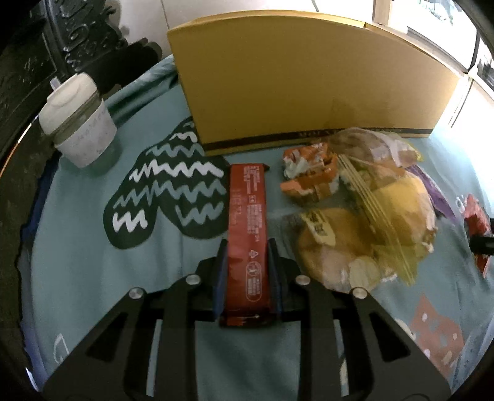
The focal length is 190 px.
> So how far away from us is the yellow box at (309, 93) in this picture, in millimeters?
It's 126 millimeters away.
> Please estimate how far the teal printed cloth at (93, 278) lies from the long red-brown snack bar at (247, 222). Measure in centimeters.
Around 15.2 centimeters.
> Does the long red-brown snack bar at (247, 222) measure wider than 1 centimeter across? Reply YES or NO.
YES
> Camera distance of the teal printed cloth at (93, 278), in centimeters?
11.9 centimeters.
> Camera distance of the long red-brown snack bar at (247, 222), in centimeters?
It's 12.5 centimeters away.
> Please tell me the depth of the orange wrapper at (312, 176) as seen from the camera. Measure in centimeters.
It's roughly 12.6 centimeters from the lens.
